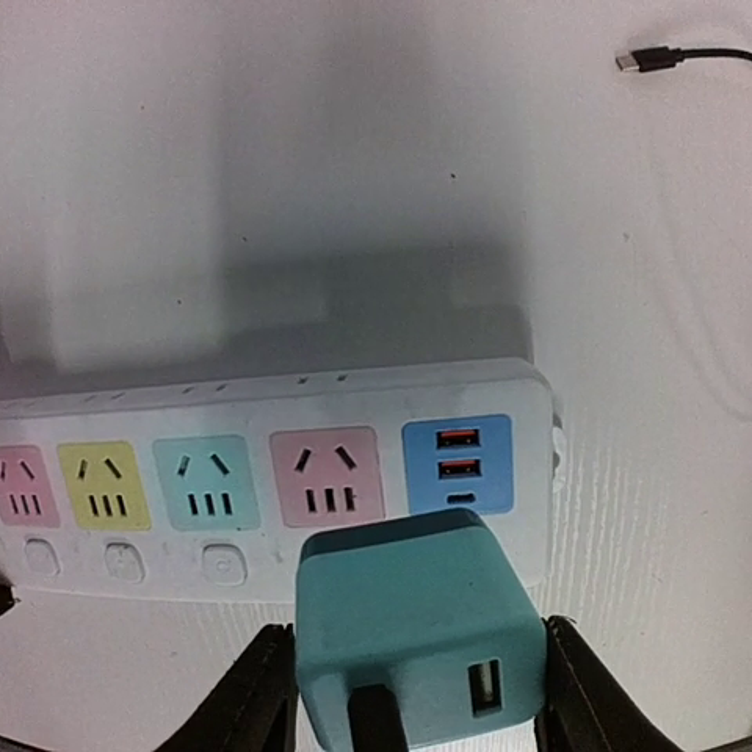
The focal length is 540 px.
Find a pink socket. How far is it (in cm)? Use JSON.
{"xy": [328, 475], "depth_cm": 16.9}
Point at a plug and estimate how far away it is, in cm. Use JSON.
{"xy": [412, 602], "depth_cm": 8.2}
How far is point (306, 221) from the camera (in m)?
0.18
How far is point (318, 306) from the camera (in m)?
0.19
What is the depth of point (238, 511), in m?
0.17
